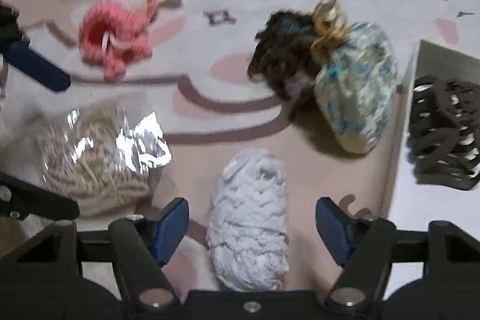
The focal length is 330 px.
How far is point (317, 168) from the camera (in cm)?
22.6
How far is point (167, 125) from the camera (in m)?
0.245
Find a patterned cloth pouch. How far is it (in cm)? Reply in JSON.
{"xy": [356, 84], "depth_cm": 18.6}
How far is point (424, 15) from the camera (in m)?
0.330
